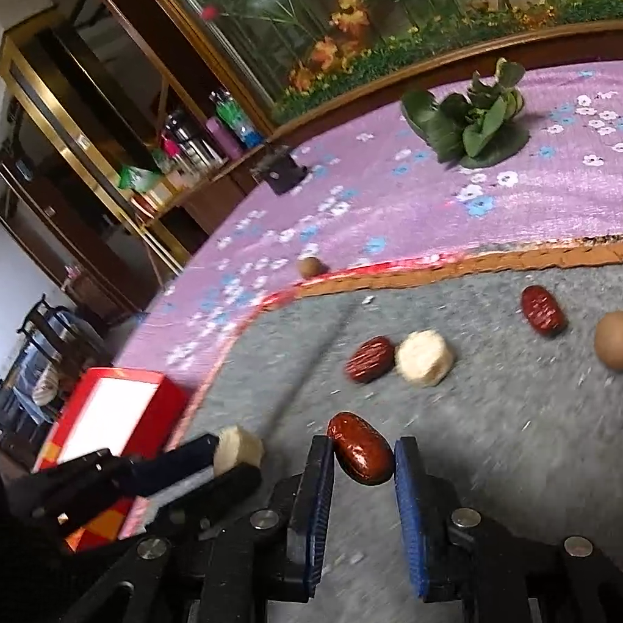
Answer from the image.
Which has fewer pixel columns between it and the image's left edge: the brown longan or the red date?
the red date
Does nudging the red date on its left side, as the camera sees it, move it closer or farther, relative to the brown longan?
closer
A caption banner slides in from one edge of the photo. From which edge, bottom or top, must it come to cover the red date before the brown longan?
bottom
